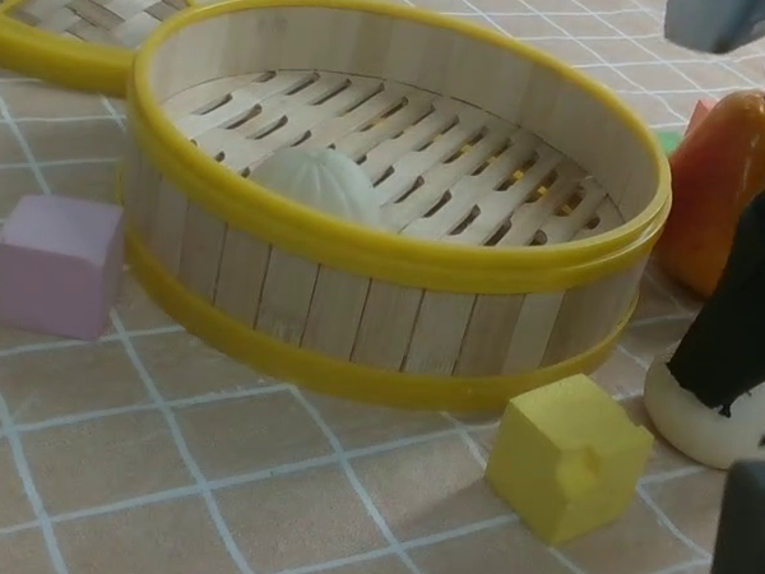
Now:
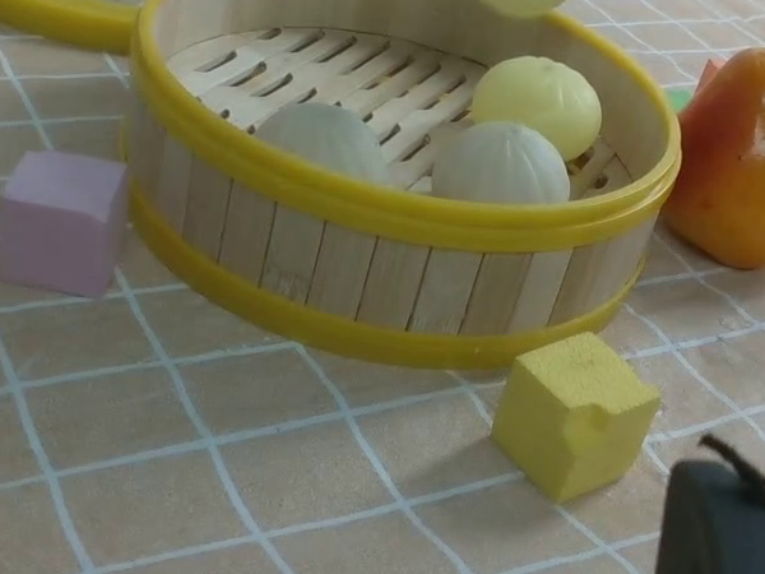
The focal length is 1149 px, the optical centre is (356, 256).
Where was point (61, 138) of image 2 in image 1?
[58, 181]
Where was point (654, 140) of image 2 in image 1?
[645, 181]
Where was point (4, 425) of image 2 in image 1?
out of view
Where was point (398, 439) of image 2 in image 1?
[392, 482]
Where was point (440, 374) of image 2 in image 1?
[434, 415]
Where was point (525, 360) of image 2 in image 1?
[519, 402]
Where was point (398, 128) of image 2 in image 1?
[392, 169]
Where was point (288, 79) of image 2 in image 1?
[283, 122]
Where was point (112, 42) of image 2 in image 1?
[109, 85]
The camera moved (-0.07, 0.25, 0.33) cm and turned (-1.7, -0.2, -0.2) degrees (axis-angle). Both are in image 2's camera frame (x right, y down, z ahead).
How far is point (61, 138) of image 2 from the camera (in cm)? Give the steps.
In image 1: (58, 181)
Lens distortion: small
Corrected for the turn = (58, 181) rotated by (1.7, 0.2, 0.2) degrees = (62, 146)
Shift in y = 146 - 138 = 8 px, too small to triangulate
Estimated depth ≈ 47.4 cm
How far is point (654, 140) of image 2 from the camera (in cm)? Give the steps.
In image 1: (645, 181)
Lens distortion: small
Corrected for the turn = (645, 181) rotated by (1.7, 0.2, 0.2) degrees = (650, 148)
Shift in y = 148 - 140 = 8 px, too small to triangulate
Estimated depth ≈ 45.7 cm
